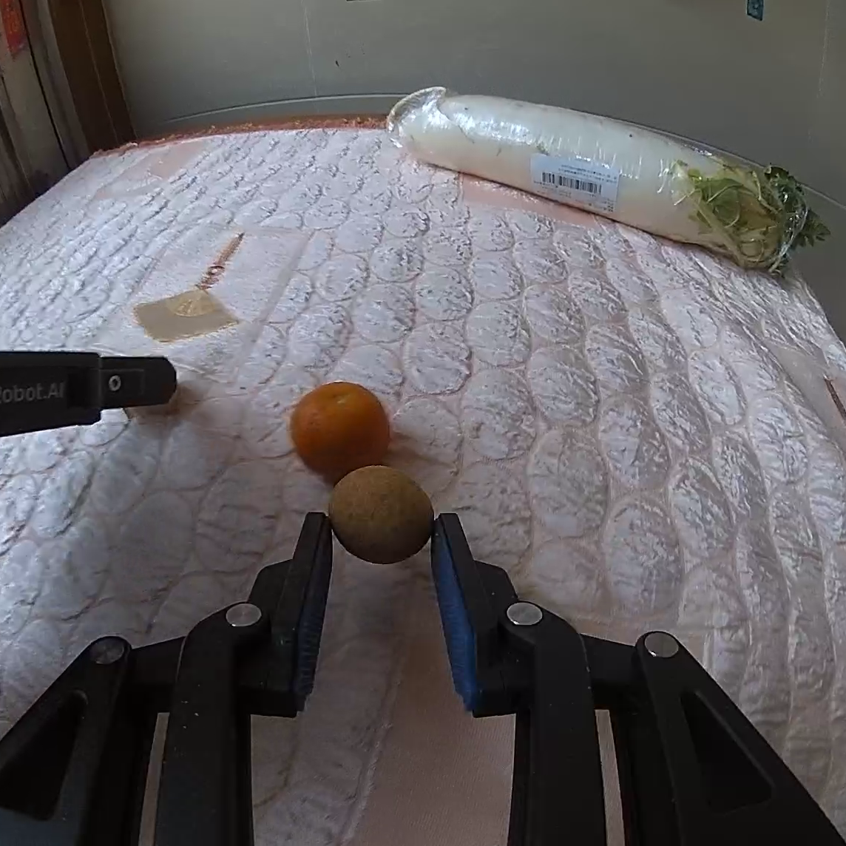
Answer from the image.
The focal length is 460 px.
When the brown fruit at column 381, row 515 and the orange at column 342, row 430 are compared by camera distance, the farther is the orange.
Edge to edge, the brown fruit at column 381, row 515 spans 2.8 cm.
